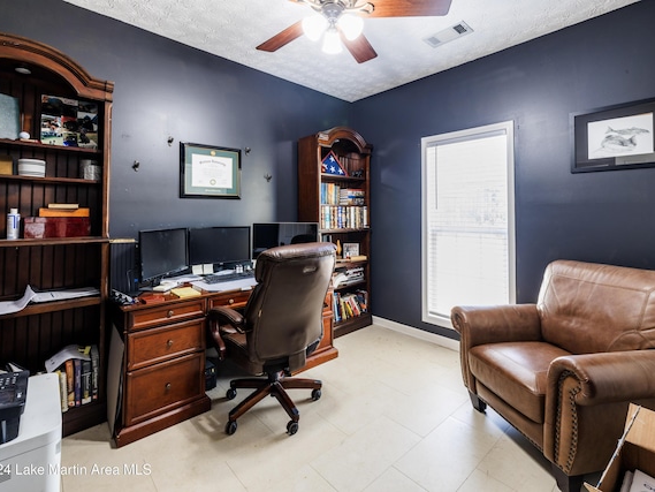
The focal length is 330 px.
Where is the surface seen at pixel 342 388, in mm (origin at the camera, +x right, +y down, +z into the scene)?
(114, 1067, 2452)

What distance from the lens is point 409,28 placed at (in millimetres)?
2452

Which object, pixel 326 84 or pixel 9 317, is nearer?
pixel 9 317

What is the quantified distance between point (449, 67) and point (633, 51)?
4.49 feet

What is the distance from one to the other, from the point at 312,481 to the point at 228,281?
4.72 feet

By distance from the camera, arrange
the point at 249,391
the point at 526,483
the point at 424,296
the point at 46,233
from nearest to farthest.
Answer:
1. the point at 526,483
2. the point at 46,233
3. the point at 249,391
4. the point at 424,296

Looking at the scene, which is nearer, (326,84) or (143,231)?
(143,231)

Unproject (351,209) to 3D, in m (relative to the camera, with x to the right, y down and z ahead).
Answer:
(0.27, -0.41, 3.64)

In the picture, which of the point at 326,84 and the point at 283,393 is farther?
the point at 326,84

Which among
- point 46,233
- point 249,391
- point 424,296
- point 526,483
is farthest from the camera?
point 424,296

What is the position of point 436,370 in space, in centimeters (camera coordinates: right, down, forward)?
(92, 104, 272)

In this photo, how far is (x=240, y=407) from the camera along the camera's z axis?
6.60ft

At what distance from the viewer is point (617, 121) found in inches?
86.7

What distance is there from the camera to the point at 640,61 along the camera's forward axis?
212 cm

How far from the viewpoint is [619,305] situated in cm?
183

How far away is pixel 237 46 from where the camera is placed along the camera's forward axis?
2747 mm

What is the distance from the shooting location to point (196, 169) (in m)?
2.77

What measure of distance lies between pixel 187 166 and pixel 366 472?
8.12 feet

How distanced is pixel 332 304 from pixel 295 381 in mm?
882

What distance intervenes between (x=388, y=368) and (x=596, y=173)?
2.16 meters

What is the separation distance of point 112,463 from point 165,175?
1.90 m

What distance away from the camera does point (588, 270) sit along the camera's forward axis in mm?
2086

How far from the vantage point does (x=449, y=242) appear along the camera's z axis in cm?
323
